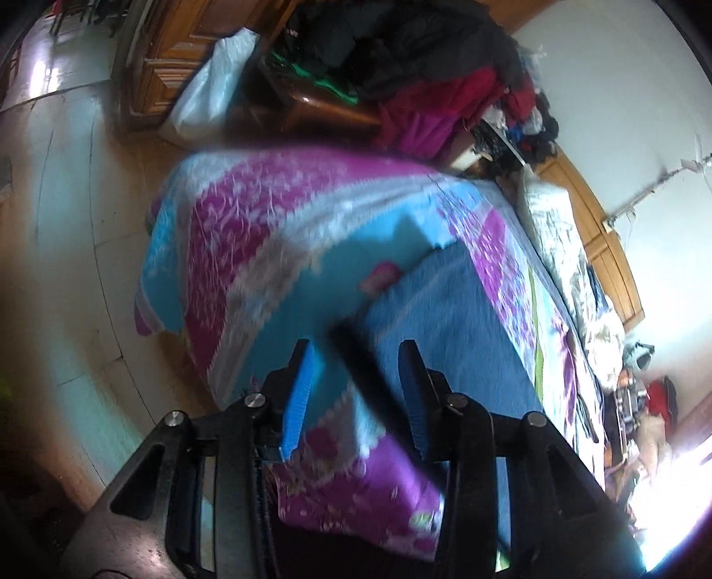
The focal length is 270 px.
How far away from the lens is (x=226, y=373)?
8.36 inches

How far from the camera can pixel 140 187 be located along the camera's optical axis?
56.5 cm

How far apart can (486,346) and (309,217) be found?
0.191 m

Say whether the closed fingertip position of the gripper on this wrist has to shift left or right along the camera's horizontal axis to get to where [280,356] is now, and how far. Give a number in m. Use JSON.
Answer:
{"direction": "left", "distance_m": 0.049}

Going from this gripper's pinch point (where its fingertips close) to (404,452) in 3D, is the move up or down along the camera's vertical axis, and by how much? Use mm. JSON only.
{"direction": "down", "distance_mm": 73}

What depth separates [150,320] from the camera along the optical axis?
0.304 meters

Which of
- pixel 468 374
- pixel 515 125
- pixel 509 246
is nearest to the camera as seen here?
pixel 468 374

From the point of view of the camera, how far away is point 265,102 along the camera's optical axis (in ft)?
2.065

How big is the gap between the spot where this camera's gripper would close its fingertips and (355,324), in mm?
25

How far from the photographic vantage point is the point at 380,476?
5.47 inches

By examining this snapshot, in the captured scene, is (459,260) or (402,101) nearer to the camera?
(459,260)

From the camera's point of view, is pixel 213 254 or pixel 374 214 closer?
pixel 213 254

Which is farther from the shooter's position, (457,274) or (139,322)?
(139,322)

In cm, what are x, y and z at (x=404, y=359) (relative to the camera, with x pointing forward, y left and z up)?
(10.5, -2.0, -3.0)

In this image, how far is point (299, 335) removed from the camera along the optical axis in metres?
0.167

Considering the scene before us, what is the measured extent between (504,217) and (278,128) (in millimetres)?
804

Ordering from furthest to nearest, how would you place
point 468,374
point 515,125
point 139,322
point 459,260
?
point 515,125 > point 139,322 > point 459,260 > point 468,374

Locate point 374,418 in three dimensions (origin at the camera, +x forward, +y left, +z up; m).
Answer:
(0.152, -0.012, -0.082)

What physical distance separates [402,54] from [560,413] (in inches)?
38.26

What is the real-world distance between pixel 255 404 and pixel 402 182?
0.318m

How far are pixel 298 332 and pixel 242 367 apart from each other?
0.227ft

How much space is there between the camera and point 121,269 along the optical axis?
18.03 inches

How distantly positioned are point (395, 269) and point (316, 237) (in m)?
0.065

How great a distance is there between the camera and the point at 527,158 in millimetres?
1262

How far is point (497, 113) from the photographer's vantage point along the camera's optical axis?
1.036m

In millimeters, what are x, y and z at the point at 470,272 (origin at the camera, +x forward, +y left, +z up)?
(249, -113, 11)

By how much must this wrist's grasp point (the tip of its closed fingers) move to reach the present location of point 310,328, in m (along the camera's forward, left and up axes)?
(0.035, 0.026, 0.008)
